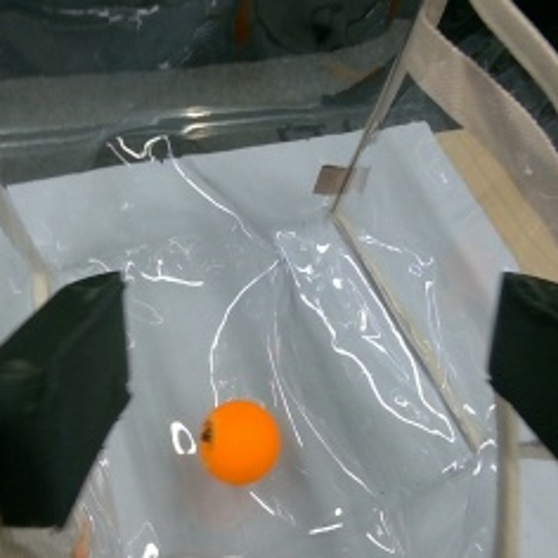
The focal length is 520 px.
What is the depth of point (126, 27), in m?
0.25
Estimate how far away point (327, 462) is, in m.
0.30
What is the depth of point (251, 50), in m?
0.29
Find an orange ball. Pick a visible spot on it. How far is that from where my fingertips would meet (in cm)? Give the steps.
Where the fingertips would meet: at (306, 303), depth ≈ 11.2 cm
Orange ball: at (239, 436), depth ≈ 26.4 cm
Ahead = object depth - fingertip depth = 26.4 - 11.2 = 15.2 cm
Right of the fingertips ≈ -2.2 cm
Down from the fingertips ≈ 7.7 cm
Total distance = sqrt(ahead^2 + right^2 + down^2) = sqrt(15.2^2 + (-2.2)^2 + 7.7^2) = 17.2 cm
